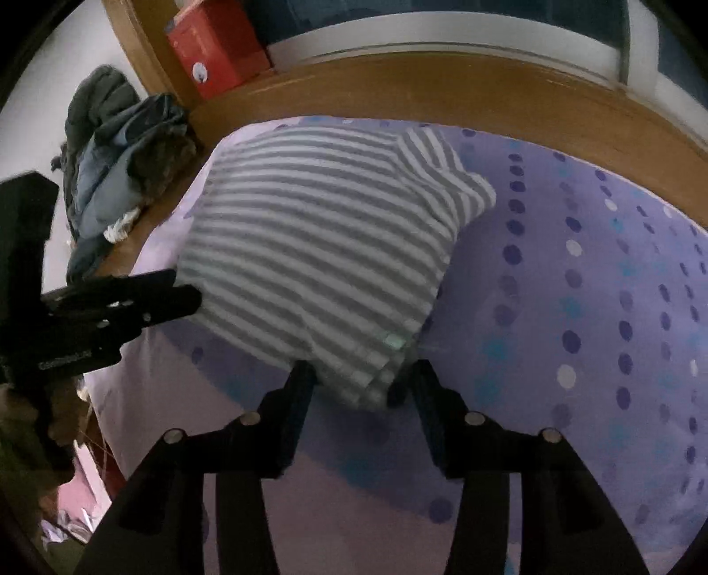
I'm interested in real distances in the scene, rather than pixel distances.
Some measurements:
Next, the distance between the spot at [387, 423] and the spot at [240, 140]. Tell me briefly.
approx 35.2 centimetres
Looking at this photo, what's the depth of the spot at [387, 423]? Tell me briefly.
The spot at [387, 423] sits about 10.9 centimetres away.
For the spot at [430, 123] and the spot at [240, 140], which is farther from the camera? Tell me briefly.
The spot at [240, 140], by depth.
Let me know the depth of the spot at [587, 354]. Tell me briefly.
Roughly 9.7 centimetres.
In this picture, how far from the camera is the spot at [239, 176]? Tell me briefly.
The depth is 15.3 centimetres.
What's nearer the camera in this picture, the spot at [223, 472] or the spot at [418, 71]? Tell me briefly.
The spot at [223, 472] is nearer.
